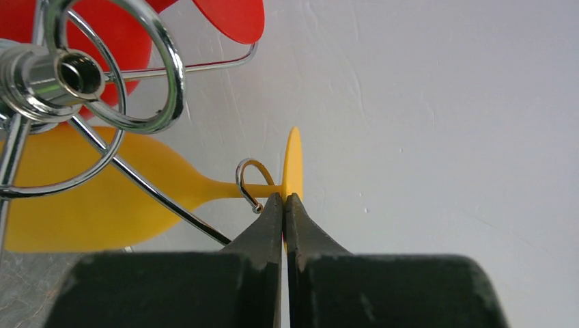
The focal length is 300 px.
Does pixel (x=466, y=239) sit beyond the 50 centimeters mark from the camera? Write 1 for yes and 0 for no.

0

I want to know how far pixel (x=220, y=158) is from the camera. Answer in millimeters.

389 millimeters

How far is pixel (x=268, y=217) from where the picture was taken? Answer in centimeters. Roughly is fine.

11 centimeters

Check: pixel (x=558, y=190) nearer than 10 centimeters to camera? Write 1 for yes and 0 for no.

0

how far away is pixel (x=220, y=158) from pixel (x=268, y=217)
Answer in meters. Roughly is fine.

0.29 meters

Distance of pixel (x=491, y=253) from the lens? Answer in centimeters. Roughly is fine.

33 centimeters

